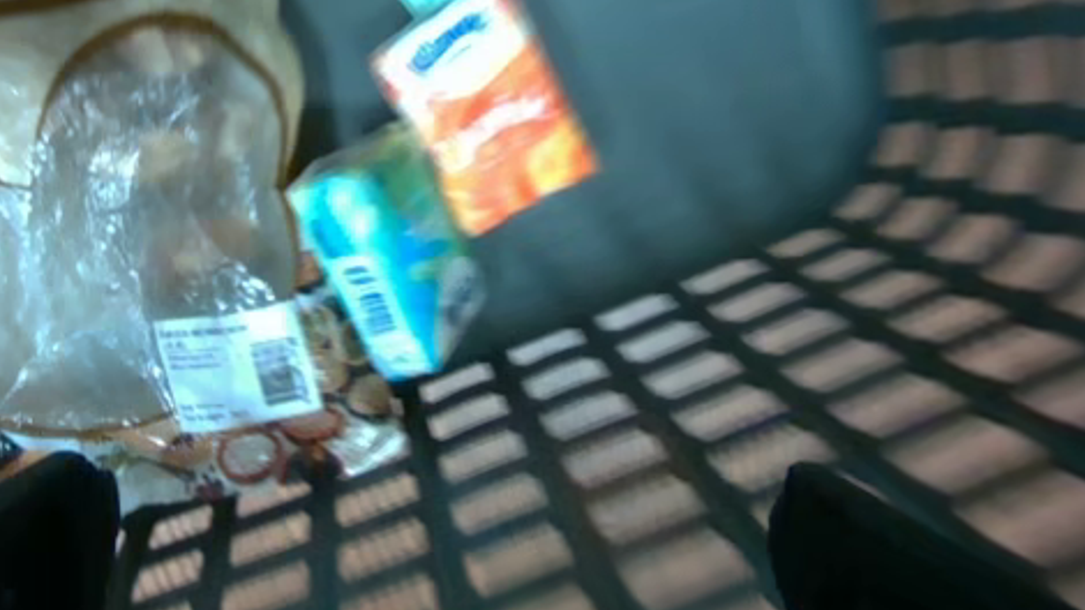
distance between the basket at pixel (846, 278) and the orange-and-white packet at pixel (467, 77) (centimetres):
14.7
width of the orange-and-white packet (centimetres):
5.0
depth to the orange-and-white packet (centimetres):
25.3
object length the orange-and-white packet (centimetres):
7.3
